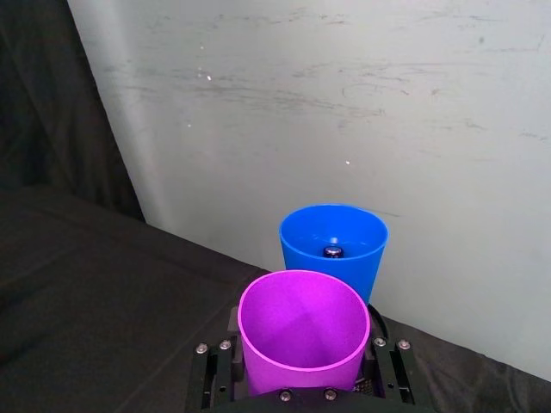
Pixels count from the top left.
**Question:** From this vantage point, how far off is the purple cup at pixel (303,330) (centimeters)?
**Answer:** 14.7 cm.

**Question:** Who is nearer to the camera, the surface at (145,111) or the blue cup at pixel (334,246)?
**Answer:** The blue cup at pixel (334,246).

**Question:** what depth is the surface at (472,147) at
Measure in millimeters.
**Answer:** 503 mm.

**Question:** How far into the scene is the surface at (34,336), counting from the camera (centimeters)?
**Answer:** 35.9 cm.

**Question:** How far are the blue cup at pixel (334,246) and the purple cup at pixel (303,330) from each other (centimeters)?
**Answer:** 9.1 cm.

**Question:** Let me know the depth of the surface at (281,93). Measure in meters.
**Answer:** 0.637 m.

